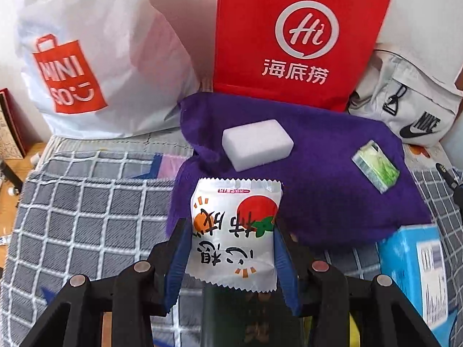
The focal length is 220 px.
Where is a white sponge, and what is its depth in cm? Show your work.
Pixel: (256, 143)
Opposite edges: (251, 123), (263, 164)
Size in pixels = √((263 - 251)² + (164 - 123)²) = 43 px
Real size ≈ 5.5 cm
Distance from the camera = focal length · real size / size in pixels = 220 · 5.5 / 43 = 28.1 cm
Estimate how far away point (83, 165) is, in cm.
25.4
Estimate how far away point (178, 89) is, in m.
0.268
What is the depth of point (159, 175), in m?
0.265
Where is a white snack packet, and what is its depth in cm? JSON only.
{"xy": [232, 212], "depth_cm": 12.2}
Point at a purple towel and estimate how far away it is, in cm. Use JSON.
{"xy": [331, 206], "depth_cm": 26.3}
